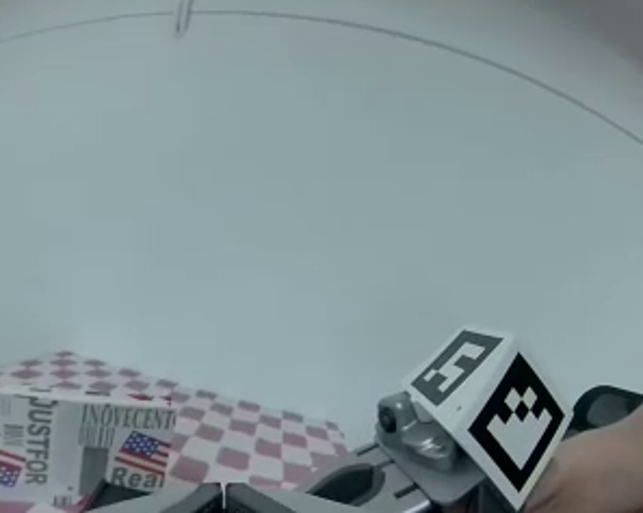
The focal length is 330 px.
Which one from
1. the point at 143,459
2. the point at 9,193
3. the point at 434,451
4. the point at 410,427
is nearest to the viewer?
the point at 434,451

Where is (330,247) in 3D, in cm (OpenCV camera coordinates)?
(2.8, -2.8, 106.8)

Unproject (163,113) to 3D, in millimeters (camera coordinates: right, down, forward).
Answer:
(-532, -539, 1064)

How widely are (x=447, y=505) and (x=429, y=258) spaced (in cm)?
101.1

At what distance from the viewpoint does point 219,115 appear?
3.551ft

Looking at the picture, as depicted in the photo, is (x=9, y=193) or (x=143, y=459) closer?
(x=143, y=459)

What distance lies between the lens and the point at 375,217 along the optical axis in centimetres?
109.5

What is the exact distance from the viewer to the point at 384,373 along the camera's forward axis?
3.424 ft

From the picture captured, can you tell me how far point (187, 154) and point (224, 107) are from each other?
0.213 metres

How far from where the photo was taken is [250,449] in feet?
2.136

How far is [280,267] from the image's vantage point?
1044 mm

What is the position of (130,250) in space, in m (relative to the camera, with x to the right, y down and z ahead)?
(-0.642, -0.042, 0.997)

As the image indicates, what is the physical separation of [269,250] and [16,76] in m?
1.459

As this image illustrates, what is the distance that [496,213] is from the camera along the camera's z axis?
114.6cm

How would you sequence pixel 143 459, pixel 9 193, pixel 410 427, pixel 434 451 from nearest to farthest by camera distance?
pixel 434 451, pixel 410 427, pixel 143 459, pixel 9 193

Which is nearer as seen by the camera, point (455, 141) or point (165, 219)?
point (165, 219)

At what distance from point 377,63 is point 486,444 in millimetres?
1289

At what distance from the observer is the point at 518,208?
1.159 m

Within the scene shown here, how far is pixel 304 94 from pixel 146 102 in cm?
56.8

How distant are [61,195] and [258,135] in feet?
2.543

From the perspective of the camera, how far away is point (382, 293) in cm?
107.1

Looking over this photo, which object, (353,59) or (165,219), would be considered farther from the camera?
(353,59)

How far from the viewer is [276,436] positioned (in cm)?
76.5
